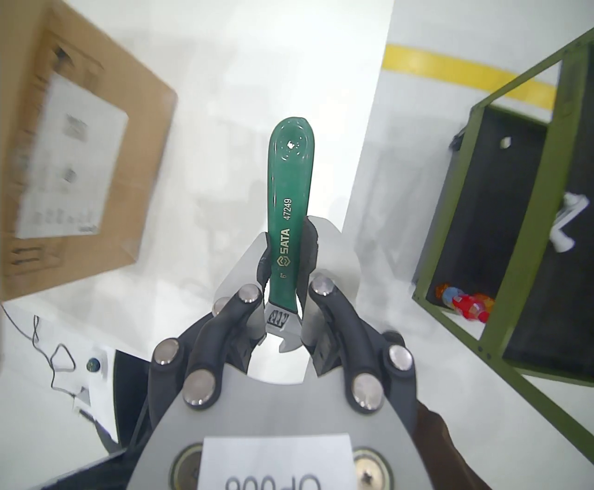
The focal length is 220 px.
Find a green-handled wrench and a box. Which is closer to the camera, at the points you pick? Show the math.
Green-handled wrench: pixel (291, 138), depth: about 10.6 cm
Box: pixel (85, 121), depth: about 18.1 cm
Depths: 10.6 < 18.1
Closer: green-handled wrench
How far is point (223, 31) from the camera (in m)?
0.25
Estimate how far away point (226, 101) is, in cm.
26.3
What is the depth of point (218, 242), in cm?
28.6
